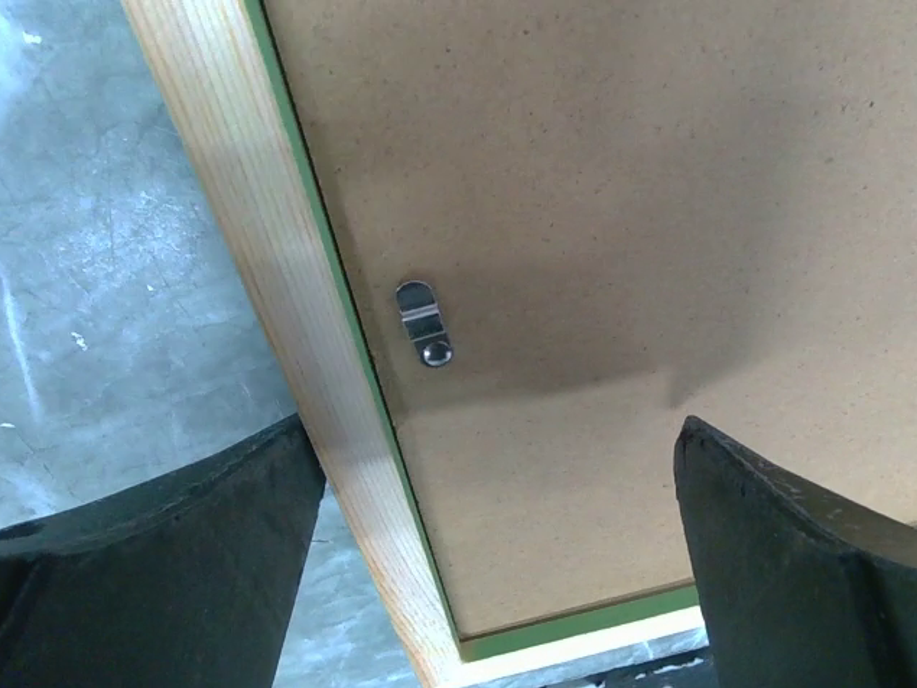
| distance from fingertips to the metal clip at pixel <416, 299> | 0.038 m |
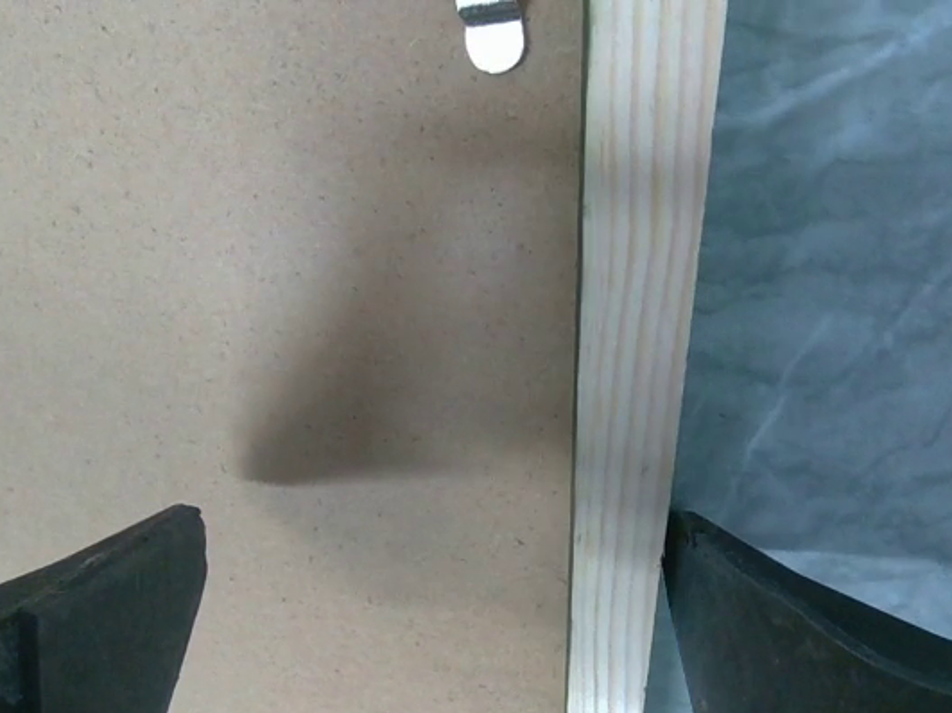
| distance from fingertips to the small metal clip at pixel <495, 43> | 0.084 m |
